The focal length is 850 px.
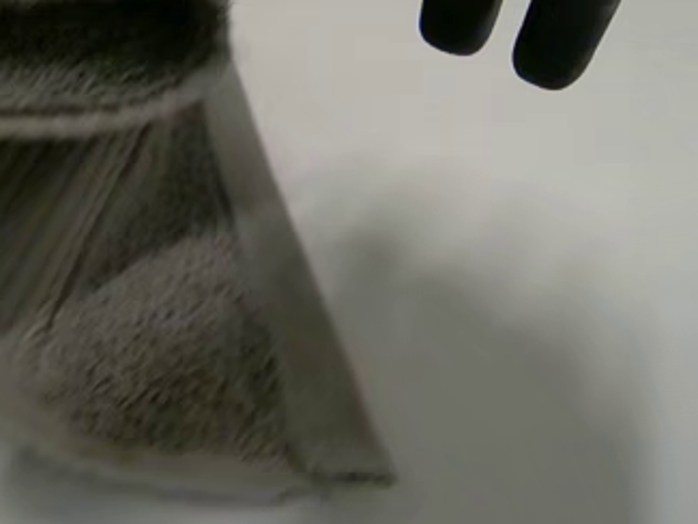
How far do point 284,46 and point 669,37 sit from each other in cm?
18.4

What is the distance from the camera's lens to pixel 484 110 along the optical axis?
0.320 meters

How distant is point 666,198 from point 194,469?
0.582ft

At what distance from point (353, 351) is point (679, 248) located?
10.4 cm

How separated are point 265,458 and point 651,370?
0.092 metres

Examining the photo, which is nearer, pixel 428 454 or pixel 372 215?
pixel 428 454

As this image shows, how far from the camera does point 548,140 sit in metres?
0.303

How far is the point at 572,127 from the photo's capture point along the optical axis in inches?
12.38

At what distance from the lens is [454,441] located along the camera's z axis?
0.176 m

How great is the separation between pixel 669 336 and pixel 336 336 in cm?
7.8

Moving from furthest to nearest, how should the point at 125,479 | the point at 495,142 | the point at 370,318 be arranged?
the point at 495,142
the point at 370,318
the point at 125,479

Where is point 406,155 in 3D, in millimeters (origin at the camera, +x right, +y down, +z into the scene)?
(18, -34, 280)

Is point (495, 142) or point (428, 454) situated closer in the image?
point (428, 454)

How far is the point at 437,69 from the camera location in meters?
0.350

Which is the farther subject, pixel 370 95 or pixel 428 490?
pixel 370 95

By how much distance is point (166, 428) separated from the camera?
0.164m

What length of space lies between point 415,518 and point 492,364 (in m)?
0.048

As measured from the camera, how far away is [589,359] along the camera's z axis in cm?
20.1

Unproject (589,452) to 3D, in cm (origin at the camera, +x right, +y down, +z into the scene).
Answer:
(4.7, 3.8, 17.8)

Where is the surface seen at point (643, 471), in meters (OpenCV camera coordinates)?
(0.056, 0.041, 0.176)

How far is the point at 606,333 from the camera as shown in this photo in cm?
20.9

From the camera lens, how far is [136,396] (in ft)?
0.550

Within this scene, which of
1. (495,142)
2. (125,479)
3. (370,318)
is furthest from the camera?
(495,142)
